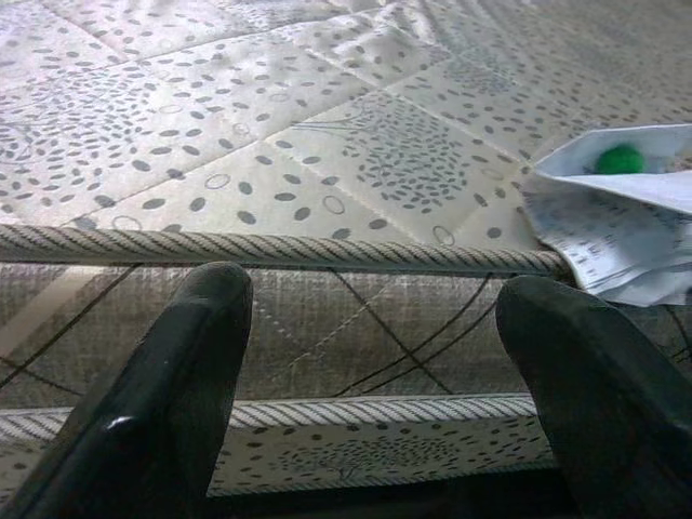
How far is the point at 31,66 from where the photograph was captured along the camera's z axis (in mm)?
224

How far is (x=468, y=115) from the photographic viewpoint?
274 mm

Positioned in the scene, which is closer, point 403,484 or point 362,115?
point 362,115

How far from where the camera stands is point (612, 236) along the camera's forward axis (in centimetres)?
19.0

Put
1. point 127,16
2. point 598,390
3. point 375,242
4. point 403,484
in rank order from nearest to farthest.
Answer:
point 598,390 < point 375,242 < point 127,16 < point 403,484

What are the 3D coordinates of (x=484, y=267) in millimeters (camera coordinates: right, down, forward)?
(58, 4, 186)

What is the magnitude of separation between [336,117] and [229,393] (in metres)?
0.188

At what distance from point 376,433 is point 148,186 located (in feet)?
0.524

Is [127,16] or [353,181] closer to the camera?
[353,181]

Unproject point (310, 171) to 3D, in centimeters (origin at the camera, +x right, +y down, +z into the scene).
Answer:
(-1.7, -4.0, 20.5)

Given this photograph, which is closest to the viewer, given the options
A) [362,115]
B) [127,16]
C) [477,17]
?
[362,115]

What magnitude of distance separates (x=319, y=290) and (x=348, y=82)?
162mm

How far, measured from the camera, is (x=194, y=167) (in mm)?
193

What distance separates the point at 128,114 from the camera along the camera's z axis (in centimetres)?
21.1

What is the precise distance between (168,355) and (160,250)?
9.9 centimetres

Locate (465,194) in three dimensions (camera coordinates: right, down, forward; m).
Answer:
(0.057, -0.031, 0.216)

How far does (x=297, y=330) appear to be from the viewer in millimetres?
170

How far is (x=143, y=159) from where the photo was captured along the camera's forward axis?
0.190 meters

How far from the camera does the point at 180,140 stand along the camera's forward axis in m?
0.204

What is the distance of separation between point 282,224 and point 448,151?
111 millimetres

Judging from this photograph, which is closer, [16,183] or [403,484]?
[16,183]

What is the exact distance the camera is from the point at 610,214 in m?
0.193

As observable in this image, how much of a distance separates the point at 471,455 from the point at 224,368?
0.245 m
